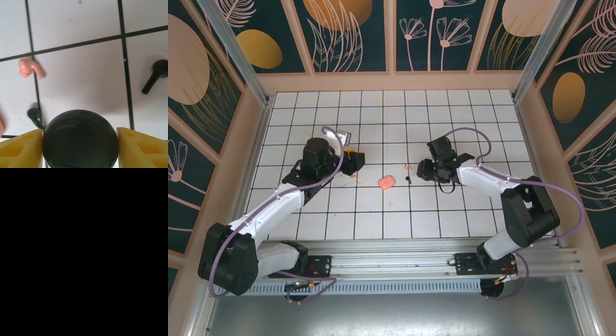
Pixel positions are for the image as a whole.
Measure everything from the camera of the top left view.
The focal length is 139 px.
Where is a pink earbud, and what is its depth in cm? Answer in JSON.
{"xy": [29, 67], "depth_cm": 15.2}
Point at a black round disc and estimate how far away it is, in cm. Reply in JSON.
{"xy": [80, 140], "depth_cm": 7.4}
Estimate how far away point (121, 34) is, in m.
0.128
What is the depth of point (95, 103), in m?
0.141
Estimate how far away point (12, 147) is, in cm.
7.1
